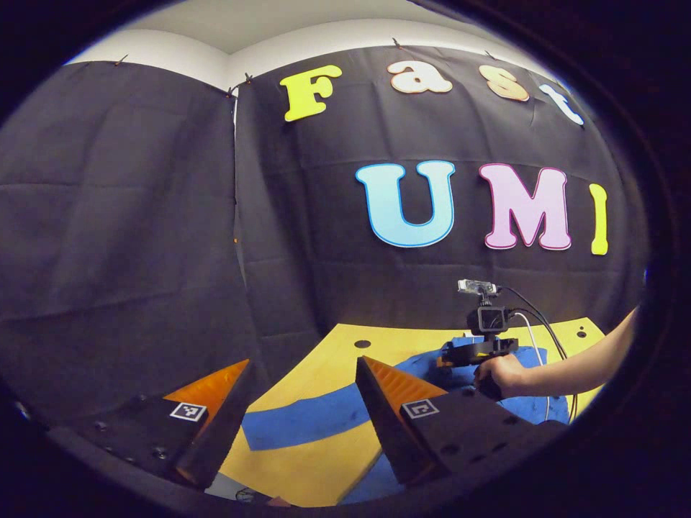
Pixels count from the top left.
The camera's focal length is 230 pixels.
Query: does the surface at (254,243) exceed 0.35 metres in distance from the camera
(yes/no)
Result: Yes
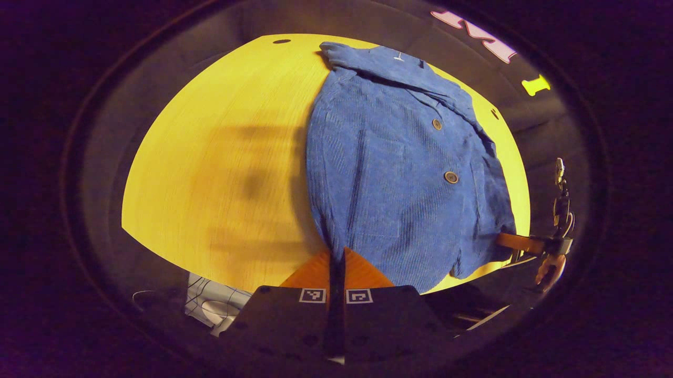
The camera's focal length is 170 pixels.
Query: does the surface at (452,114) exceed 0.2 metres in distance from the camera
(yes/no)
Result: Yes
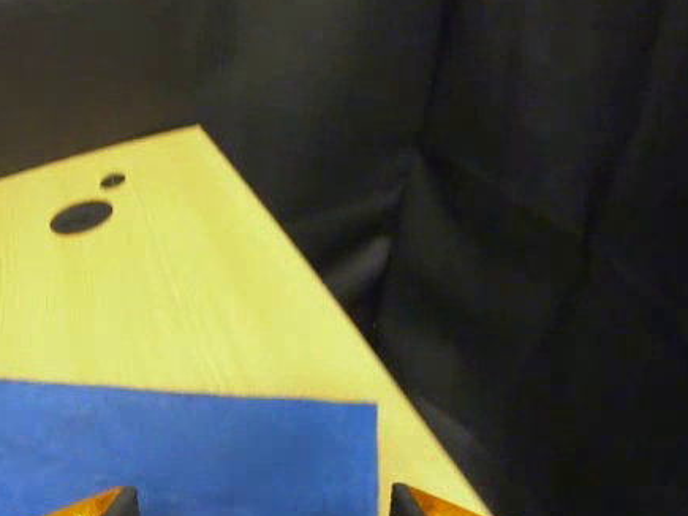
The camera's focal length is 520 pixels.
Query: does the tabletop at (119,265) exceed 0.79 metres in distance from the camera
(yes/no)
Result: No
